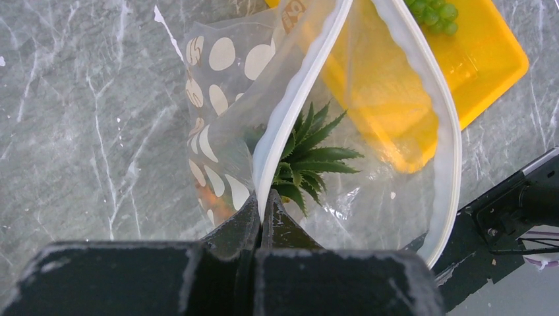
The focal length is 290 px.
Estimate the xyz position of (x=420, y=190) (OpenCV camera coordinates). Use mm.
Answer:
(205, 45, 409)

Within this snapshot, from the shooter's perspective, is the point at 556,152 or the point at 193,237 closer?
the point at 193,237

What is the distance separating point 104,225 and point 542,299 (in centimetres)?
64.1

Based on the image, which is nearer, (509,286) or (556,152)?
(509,286)

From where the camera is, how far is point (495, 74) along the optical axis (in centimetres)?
40.0

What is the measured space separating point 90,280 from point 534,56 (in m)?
0.643

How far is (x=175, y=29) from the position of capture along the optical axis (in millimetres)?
350

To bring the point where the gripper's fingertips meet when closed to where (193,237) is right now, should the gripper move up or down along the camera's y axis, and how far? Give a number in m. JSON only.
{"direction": "down", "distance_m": 0.078}

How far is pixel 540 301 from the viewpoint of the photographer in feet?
1.446

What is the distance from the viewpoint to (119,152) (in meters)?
0.332

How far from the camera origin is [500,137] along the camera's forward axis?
0.442m

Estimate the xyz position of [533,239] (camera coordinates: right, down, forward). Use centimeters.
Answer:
(38.9, 12.1, 42.9)

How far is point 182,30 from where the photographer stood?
0.352m

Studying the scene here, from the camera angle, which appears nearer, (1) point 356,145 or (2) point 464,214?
(1) point 356,145

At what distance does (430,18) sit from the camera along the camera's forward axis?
1.280 feet

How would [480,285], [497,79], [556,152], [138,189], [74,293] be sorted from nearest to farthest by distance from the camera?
[74,293]
[138,189]
[497,79]
[480,285]
[556,152]

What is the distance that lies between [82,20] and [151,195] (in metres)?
0.220

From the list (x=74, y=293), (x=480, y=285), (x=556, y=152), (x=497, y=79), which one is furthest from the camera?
(x=556, y=152)

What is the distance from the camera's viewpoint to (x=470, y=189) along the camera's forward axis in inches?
16.82

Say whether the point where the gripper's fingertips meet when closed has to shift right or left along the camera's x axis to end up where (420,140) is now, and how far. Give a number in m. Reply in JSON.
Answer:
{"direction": "right", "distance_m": 0.181}

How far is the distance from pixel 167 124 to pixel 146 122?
0.024 metres

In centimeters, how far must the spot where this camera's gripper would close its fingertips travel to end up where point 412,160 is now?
25.6

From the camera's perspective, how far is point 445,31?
403 millimetres

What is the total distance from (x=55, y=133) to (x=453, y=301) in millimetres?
566

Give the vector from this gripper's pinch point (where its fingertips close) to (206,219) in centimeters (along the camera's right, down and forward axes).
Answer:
(-8.2, 5.6, 19.9)

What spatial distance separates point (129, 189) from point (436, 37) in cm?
47.4

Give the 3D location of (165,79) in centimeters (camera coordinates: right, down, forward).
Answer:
(-13.8, -9.8, 34.5)
